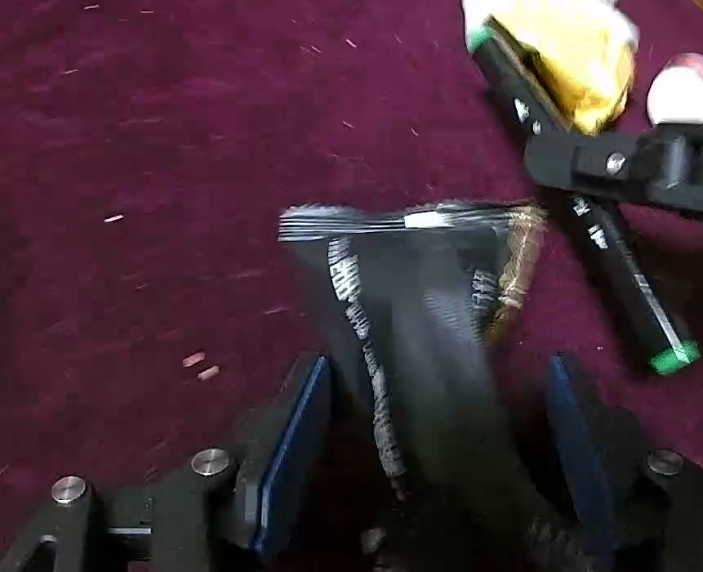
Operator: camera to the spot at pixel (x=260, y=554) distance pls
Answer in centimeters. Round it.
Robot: 7 centimeters
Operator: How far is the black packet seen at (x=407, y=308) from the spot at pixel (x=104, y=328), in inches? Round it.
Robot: 3 inches
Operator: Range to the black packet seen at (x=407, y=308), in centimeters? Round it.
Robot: 12 centimeters
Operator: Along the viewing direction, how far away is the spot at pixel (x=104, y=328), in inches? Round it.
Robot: 5 inches
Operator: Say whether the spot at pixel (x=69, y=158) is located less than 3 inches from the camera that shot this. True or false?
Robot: False
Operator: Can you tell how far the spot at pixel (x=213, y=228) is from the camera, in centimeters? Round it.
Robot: 15 centimeters
